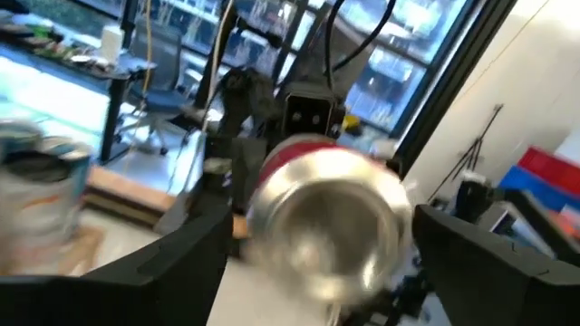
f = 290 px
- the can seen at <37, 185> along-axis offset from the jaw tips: 13 centimeters
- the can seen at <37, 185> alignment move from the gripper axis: left: 23 centimeters, down: 5 centimeters
